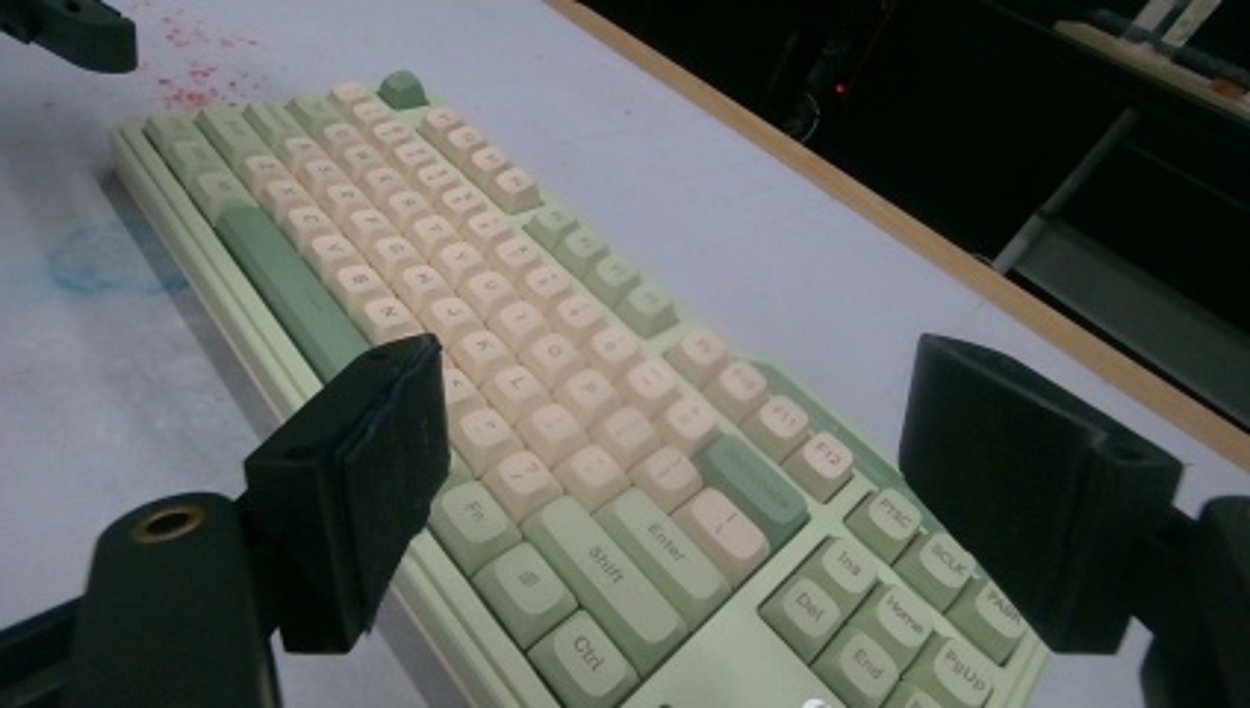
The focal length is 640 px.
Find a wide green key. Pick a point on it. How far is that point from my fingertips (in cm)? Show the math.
Where the fingertips would meet: pixel (674, 391), depth ≈ 11.2 cm
Wide green key: pixel (735, 467), depth ≈ 20.0 cm
Ahead = object depth - fingertip depth = 20.0 - 11.2 = 8.8 cm
Right of the fingertips ≈ 2.6 cm
Down from the fingertips ≈ 2.9 cm
Total distance = √(ahead² + right² + down²) = √(8.8² + 2.6² + 2.9²) = 9.6 cm
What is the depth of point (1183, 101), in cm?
90.2
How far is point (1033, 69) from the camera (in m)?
1.41
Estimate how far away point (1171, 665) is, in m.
0.06
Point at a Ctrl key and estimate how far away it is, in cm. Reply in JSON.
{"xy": [579, 659], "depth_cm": 15.2}
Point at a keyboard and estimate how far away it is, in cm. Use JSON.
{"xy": [679, 553], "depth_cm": 17.8}
